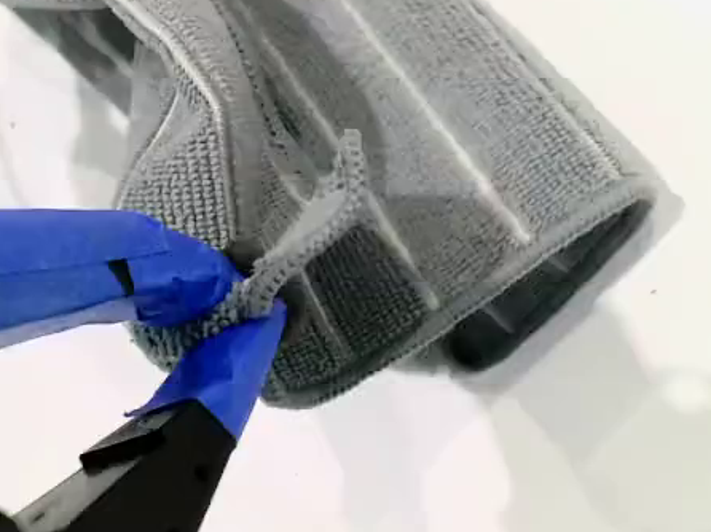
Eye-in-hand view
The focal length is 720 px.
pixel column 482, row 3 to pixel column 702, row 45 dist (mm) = 56
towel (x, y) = column 421, row 118
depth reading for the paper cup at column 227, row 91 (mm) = Not in frame
